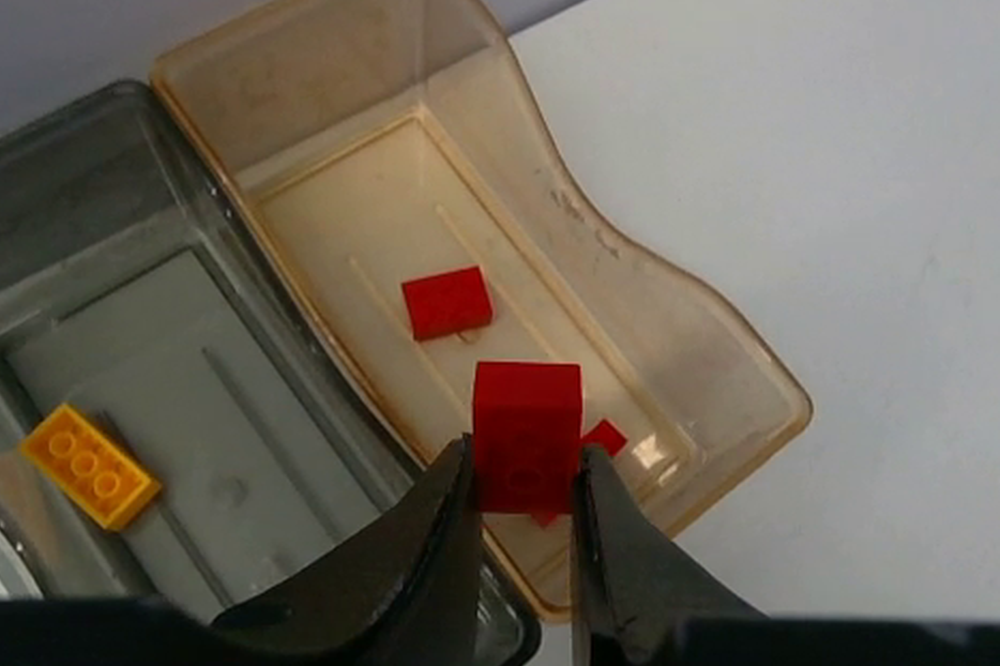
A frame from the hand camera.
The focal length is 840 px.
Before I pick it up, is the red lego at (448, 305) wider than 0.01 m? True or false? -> True.
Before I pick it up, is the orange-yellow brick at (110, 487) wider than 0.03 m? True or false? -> False.
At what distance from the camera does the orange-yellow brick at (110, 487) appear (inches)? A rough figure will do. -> Its depth is about 8 in.
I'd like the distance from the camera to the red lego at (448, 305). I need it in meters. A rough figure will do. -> Around 0.24 m.
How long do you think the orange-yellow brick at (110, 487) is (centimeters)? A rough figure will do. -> I'd put the orange-yellow brick at (110, 487) at 4 cm.
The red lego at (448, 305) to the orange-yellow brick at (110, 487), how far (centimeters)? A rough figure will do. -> Roughly 10 cm in a straight line.
